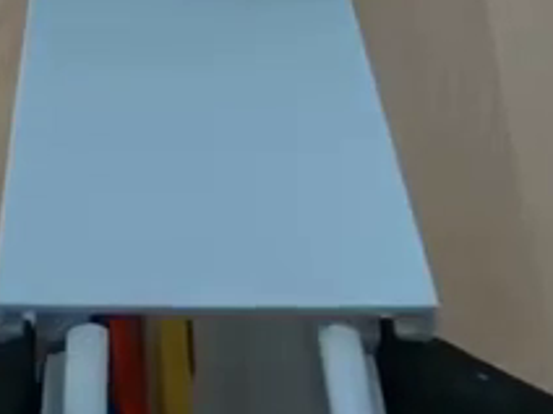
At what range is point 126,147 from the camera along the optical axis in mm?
107

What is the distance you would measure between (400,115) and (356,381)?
0.107 m

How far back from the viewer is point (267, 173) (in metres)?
0.108

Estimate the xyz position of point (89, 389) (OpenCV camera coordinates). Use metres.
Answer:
(-0.019, 0.019, 0.085)

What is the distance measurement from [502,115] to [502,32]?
0.103 feet

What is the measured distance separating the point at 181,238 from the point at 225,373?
46 millimetres

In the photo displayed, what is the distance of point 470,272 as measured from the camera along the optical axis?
0.165 m

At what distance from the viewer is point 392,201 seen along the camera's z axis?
0.109 metres

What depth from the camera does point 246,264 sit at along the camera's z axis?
0.321ft

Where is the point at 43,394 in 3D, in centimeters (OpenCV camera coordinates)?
(-2.6, 2.1, 9.3)

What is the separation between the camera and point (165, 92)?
0.379 ft

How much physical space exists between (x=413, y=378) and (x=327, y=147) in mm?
33

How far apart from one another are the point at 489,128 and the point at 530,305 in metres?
0.047

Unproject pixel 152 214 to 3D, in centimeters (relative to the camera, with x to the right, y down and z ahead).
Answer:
(-1.5, 0.1, 10.0)

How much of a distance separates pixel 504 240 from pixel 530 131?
1.35 inches

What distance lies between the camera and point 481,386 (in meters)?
0.089

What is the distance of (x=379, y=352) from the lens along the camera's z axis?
10.7 cm

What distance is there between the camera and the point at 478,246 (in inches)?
6.68
